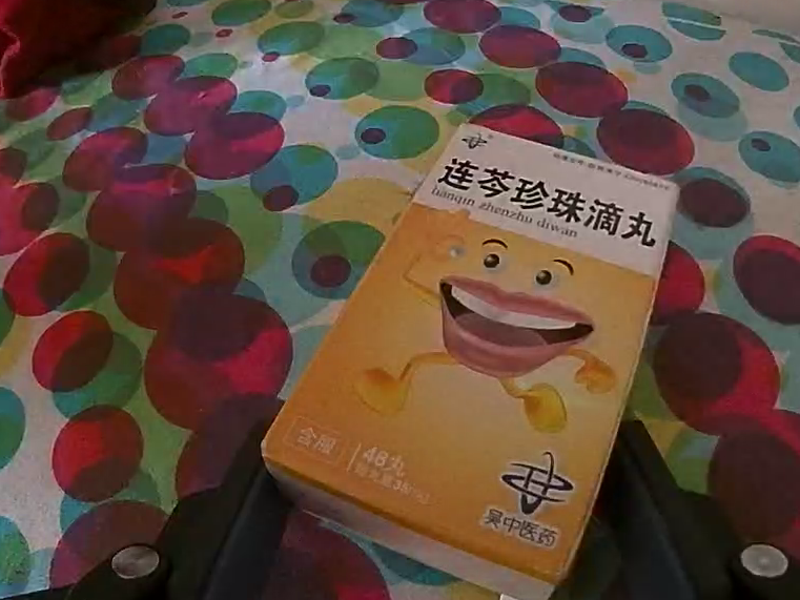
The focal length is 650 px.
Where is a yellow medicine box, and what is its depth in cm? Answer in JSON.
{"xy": [451, 418], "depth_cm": 9.7}
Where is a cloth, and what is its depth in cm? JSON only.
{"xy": [42, 309], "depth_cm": 14.5}
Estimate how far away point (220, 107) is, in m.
0.194
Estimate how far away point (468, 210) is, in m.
0.124
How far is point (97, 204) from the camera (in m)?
0.168
